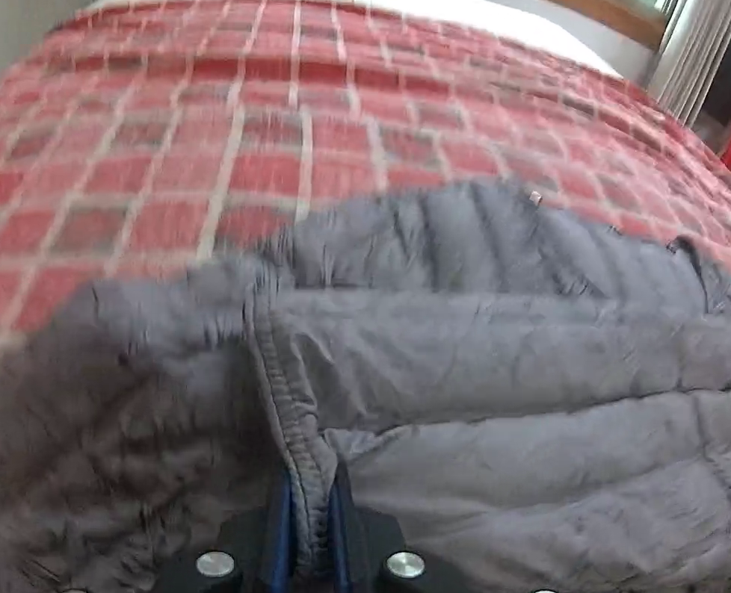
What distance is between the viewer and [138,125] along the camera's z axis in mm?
292

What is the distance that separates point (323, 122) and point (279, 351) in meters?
0.226

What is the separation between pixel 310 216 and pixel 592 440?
17.0 cm

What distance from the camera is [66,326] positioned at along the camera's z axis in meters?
0.138

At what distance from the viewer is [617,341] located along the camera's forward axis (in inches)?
7.48

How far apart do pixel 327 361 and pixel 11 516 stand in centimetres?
13.0

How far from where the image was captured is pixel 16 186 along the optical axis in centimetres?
23.8

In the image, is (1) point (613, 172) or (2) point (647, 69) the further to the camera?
(2) point (647, 69)

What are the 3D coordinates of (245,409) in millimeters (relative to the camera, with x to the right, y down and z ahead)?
(-38, 35, 138)

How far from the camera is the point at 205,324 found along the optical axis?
0.159 metres

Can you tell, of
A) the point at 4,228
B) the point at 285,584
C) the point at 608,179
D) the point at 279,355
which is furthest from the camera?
the point at 608,179

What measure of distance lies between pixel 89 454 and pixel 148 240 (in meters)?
0.127

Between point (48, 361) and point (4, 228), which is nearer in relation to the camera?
point (48, 361)

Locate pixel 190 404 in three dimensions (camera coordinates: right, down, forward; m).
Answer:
(-0.055, 0.033, 0.134)

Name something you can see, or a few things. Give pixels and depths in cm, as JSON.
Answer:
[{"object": "grey quilted jacket", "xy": [569, 414], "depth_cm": 16.8}]

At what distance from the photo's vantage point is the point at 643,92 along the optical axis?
633mm

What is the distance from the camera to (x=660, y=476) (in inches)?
6.02

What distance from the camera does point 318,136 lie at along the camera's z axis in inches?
11.99
